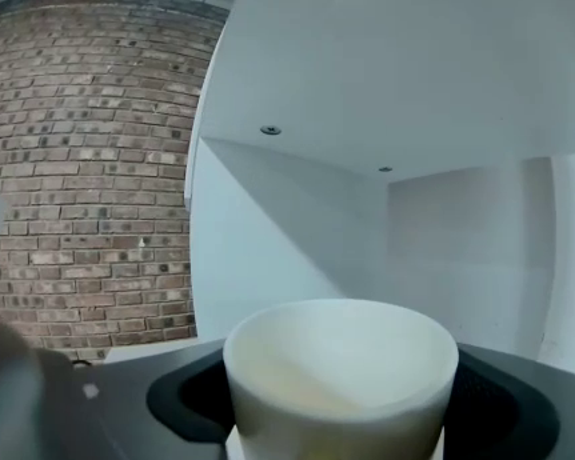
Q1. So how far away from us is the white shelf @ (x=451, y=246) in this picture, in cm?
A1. 22.2 cm.

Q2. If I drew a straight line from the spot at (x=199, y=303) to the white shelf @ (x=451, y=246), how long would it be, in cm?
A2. My estimate is 30.9 cm.

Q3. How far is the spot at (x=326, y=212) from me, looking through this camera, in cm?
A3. Somewhere near 20.7 cm.

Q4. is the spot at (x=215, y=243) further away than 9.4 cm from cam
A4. yes

